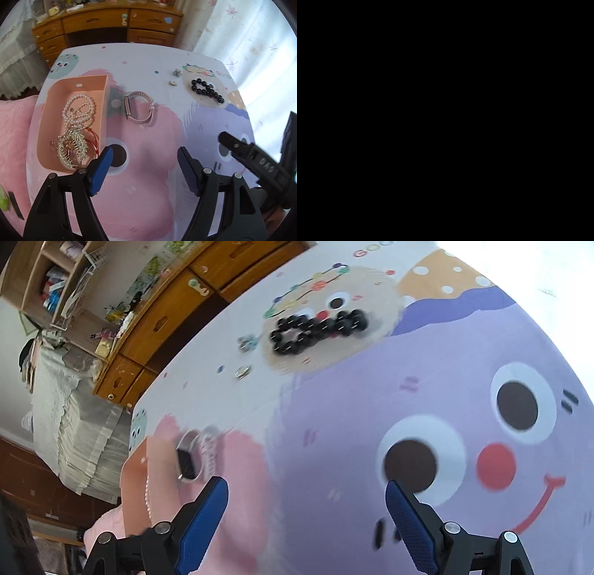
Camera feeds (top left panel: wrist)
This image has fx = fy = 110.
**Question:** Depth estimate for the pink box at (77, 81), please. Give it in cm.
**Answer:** 20.3 cm

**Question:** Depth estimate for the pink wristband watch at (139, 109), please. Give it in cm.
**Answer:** 23.7 cm

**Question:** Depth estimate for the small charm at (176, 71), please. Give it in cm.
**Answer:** 28.6 cm

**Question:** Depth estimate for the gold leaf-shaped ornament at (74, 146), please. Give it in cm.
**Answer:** 17.6 cm

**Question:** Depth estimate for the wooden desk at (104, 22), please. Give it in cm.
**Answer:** 54.2 cm

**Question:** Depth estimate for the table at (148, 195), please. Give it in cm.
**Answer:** 17.0 cm

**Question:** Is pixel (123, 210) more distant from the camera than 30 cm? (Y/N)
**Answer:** N

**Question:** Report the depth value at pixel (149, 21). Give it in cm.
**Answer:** 56.7 cm

